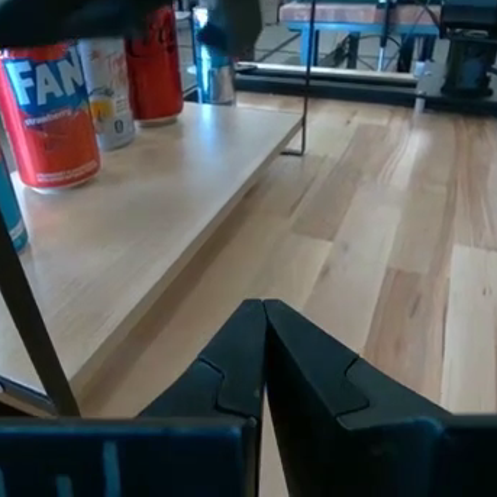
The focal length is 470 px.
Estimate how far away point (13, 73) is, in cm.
31.7
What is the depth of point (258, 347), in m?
0.08
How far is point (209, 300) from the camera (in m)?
0.32
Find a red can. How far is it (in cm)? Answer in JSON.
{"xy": [36, 74], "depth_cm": 32.0}
